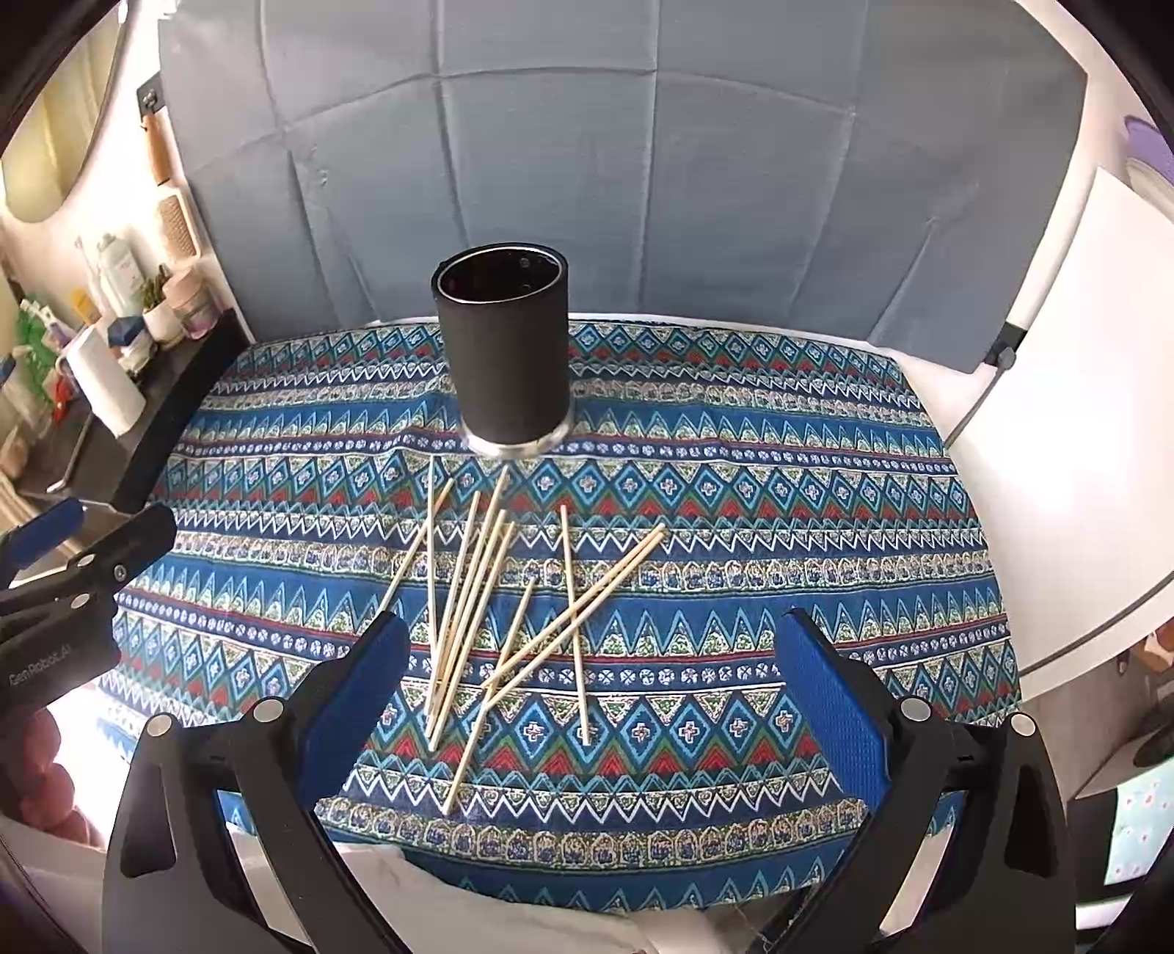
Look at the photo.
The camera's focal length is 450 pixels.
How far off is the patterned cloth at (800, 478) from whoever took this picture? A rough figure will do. 42 centimetres.
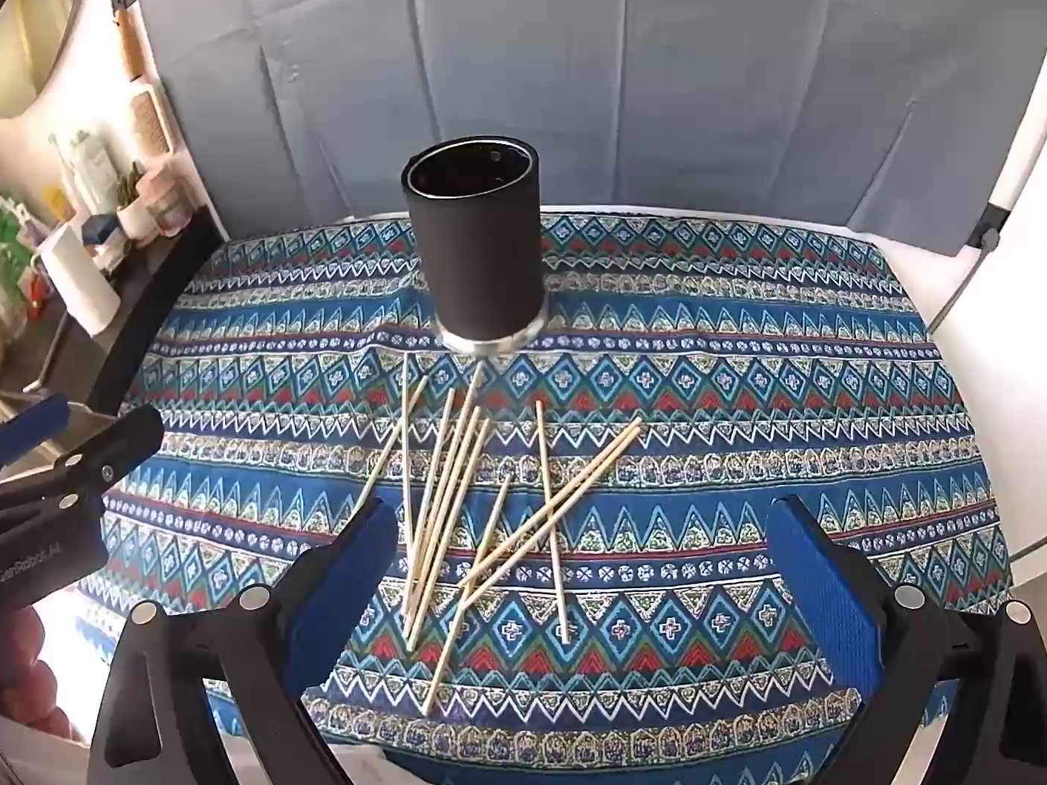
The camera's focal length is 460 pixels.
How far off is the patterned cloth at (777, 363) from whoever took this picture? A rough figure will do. 42 centimetres.
